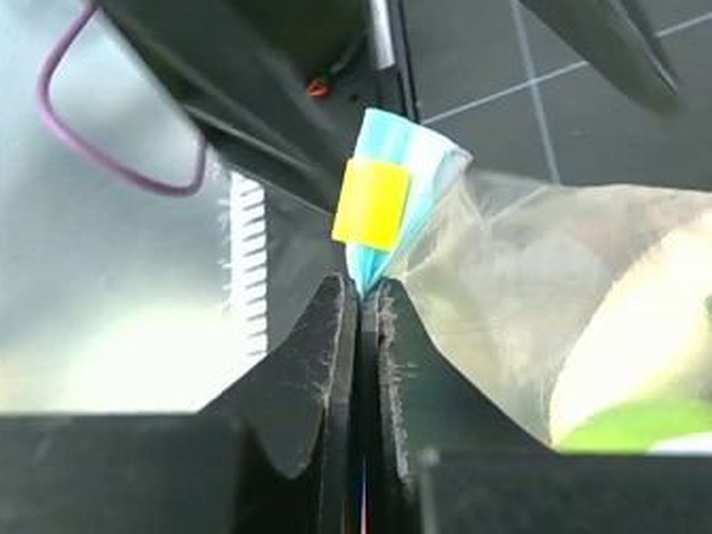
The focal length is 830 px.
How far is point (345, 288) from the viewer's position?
13.3 centimetres

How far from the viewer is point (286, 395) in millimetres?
89

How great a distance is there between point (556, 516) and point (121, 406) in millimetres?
538

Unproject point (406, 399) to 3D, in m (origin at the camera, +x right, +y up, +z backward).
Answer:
(0.005, -0.014, -0.089)

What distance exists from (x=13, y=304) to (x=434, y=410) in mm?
607

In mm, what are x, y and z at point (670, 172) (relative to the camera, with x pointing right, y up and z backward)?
(156, 47, -403)

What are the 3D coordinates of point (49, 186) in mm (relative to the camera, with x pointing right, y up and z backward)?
(-243, 64, -658)

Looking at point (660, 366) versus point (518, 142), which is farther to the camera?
point (518, 142)

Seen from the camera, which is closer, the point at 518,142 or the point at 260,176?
the point at 260,176

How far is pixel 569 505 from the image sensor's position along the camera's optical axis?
0.033m

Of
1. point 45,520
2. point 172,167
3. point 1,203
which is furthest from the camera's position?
point 1,203

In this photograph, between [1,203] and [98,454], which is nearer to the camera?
[98,454]

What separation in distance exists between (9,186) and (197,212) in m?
0.220

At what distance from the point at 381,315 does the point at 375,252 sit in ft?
0.061

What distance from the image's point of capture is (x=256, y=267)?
518mm

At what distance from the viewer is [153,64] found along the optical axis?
7.54 inches

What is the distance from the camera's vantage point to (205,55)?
17.0cm

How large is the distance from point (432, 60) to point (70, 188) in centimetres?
30.9

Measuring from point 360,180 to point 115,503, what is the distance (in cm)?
10.7

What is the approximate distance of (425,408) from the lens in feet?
0.283

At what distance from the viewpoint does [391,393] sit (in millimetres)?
91

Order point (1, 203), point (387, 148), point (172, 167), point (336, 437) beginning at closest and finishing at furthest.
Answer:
1. point (336, 437)
2. point (387, 148)
3. point (172, 167)
4. point (1, 203)

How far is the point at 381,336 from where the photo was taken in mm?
111
